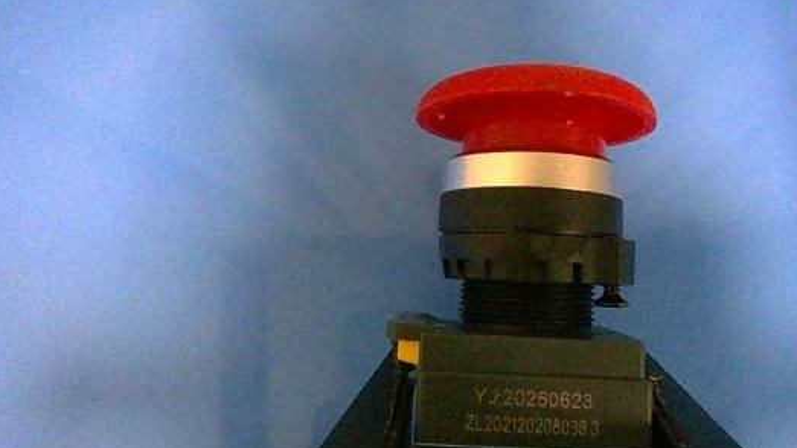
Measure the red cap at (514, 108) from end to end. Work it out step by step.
Actual size: about 3.5 cm
Edges: (418, 106), (656, 112)
Size in the image = sqrt((656 - 418)^2 + (112 - 106)^2) = 238 px
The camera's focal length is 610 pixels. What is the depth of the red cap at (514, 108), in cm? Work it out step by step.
Depth = focal length * actual size / size in the image = 610 * 3.5 / 238 = 9.0 cm
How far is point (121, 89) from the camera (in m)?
0.12
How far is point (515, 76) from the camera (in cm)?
8.4
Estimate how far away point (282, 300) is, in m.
0.12
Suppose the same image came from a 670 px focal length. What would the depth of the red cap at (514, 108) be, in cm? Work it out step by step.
Depth = focal length * actual size / size in the image = 670 * 3.5 / 238 = 9.9 cm
